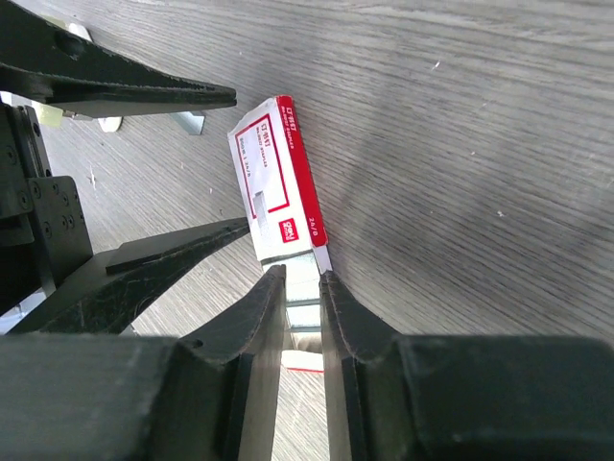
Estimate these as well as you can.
the point at column 243, row 152 further from lens than the point at column 179, row 429
Yes.
How far do you reckon the point at column 243, row 152 is from the point at column 307, row 164, in mm? Roughly is fine. Spell it out.
Thirty-four millimetres.
So how far away from us is the point at column 307, row 164 in this picture, in mm? Roughly is fine. Spell it out.
One hundred sixty-six millimetres.
